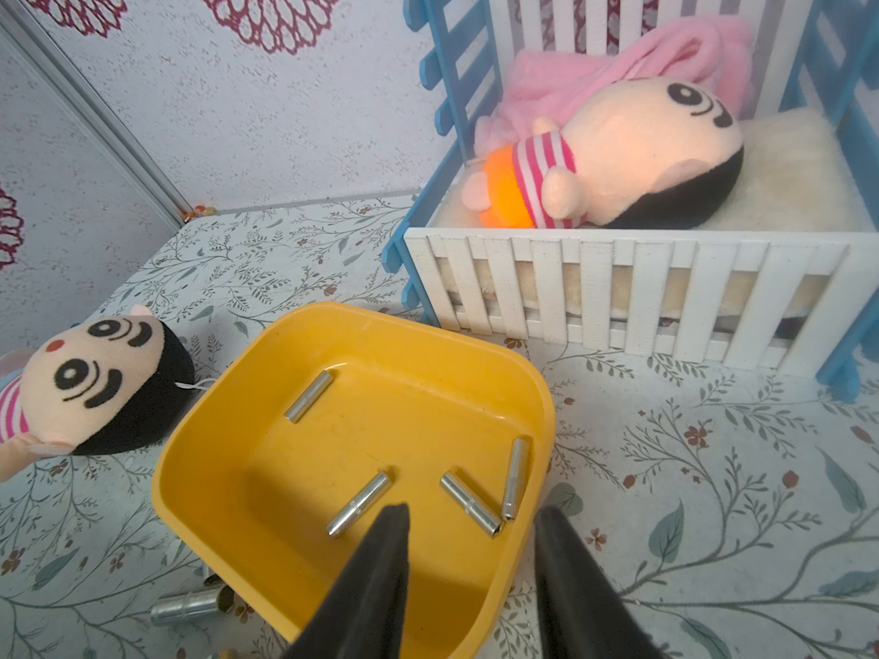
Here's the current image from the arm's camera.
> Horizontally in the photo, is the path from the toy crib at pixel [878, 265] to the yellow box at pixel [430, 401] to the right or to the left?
left
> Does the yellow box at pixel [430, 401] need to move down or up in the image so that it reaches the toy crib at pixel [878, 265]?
up
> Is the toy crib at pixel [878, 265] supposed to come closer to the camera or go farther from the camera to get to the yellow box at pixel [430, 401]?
farther
